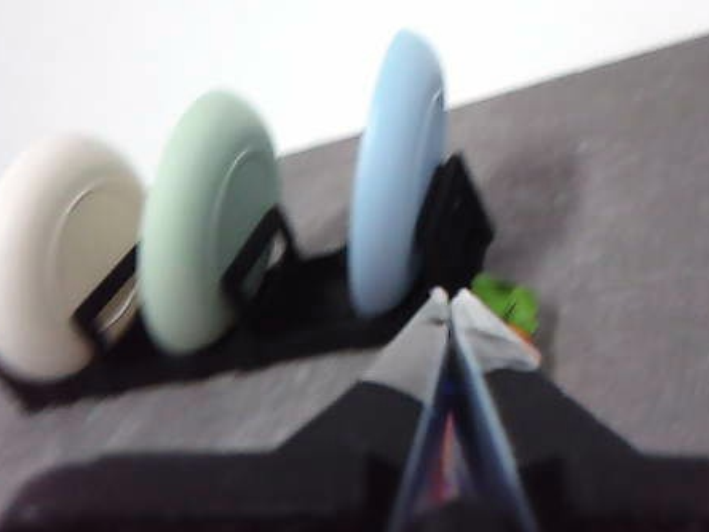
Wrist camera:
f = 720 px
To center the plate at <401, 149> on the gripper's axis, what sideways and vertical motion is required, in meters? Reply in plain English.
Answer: To center the plate at <401, 149> on the tool axis, the gripper moves 0.027 m to the left and 0.059 m down.
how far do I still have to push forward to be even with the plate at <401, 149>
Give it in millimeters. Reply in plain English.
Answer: The approach-axis offset between the TCP and the plate at <401, 149> is 262 mm.
